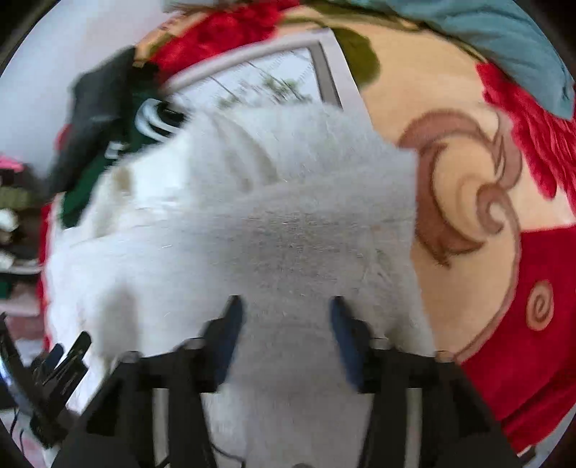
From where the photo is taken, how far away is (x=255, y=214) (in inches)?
6.51

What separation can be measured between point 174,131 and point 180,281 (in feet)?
0.53

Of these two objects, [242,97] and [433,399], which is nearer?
[433,399]

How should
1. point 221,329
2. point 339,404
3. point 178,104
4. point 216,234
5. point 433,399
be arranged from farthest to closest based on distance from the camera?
point 178,104
point 216,234
point 339,404
point 221,329
point 433,399

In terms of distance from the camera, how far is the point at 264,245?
0.17 m

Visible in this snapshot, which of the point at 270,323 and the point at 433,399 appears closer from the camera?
the point at 433,399

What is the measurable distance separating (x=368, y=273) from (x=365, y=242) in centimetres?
2.2

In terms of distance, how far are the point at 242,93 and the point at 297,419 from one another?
12.72 inches

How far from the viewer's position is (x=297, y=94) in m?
0.20

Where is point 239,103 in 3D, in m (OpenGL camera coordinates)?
(-0.050, 0.156, -0.214)

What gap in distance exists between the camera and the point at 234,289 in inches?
6.36

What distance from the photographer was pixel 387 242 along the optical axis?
14.6cm

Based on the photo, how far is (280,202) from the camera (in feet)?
0.53

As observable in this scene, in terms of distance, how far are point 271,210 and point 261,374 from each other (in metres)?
0.12

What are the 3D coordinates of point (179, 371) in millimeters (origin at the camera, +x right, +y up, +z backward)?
(-36, -45, -61)

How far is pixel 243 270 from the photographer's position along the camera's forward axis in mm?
165

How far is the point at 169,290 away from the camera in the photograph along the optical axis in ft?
0.59

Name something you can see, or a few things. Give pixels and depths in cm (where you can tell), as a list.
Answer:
- sweater [252, 216]: 16.6 cm
- red blanket [540, 324]
